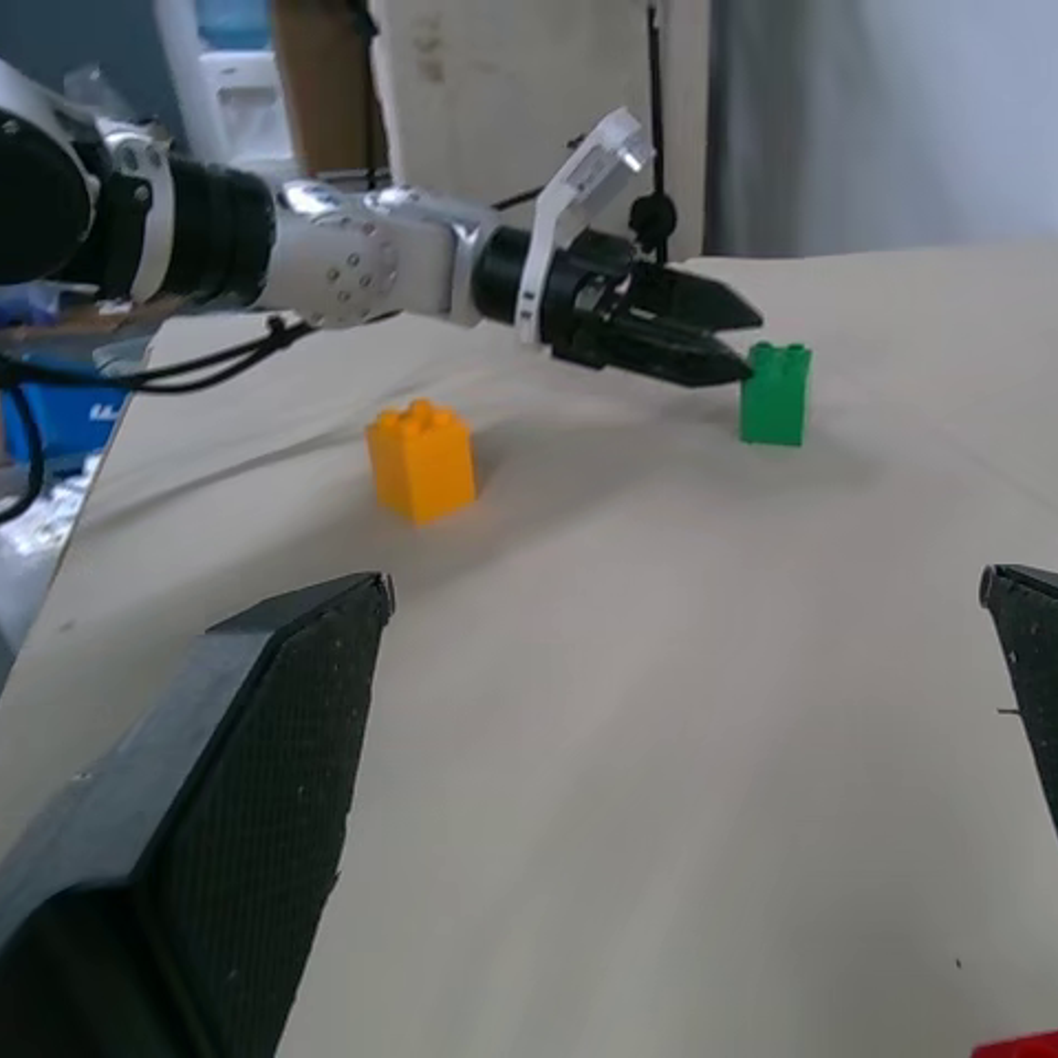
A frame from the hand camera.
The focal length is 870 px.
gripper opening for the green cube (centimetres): 3
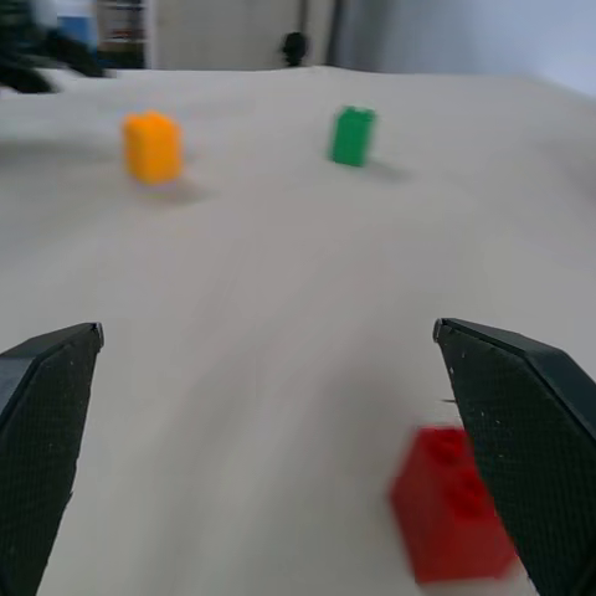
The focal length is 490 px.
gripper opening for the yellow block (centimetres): 4
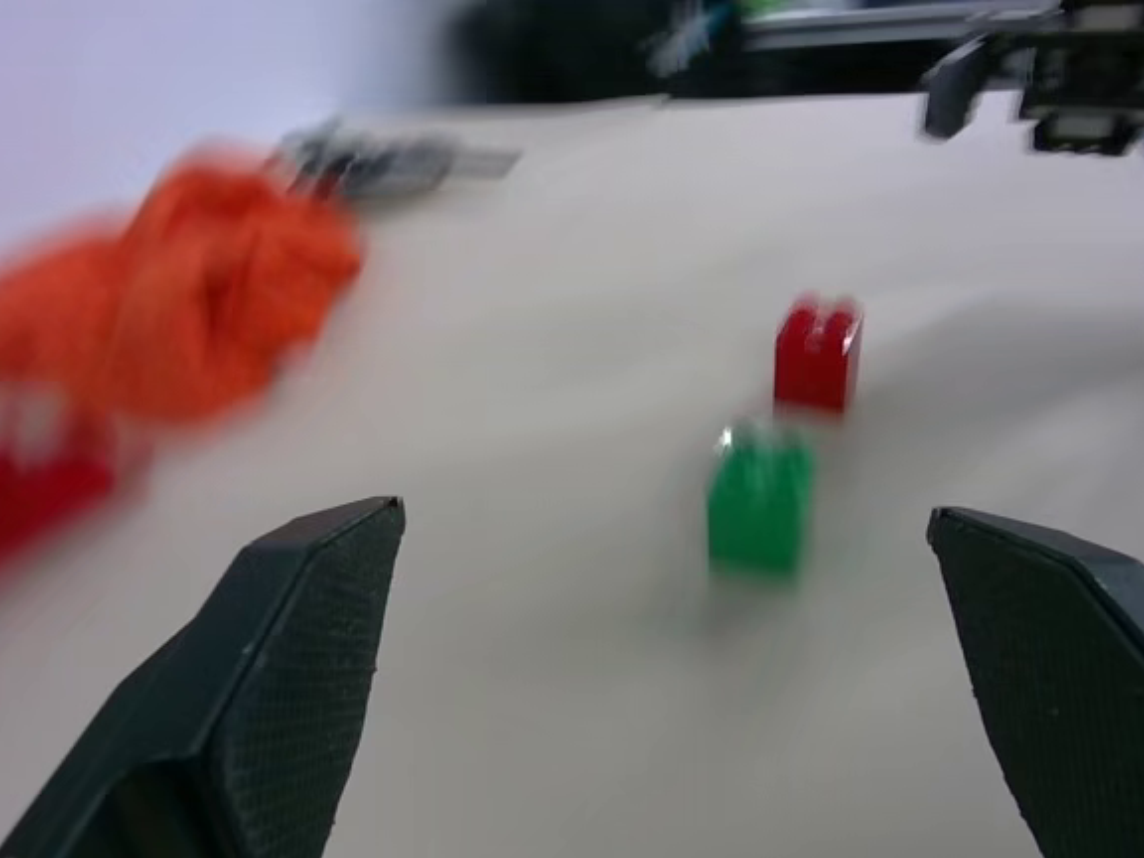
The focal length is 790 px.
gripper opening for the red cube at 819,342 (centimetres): 3
